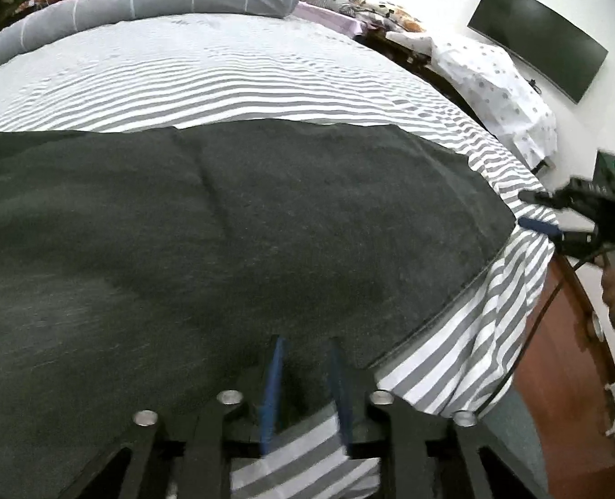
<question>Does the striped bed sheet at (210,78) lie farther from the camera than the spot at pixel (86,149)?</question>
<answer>Yes.</answer>
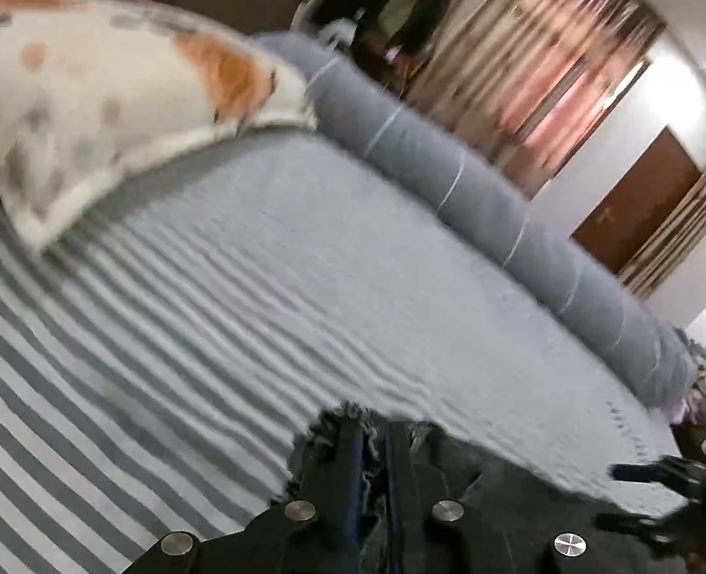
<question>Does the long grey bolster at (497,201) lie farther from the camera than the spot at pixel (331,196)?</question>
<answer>Yes.</answer>
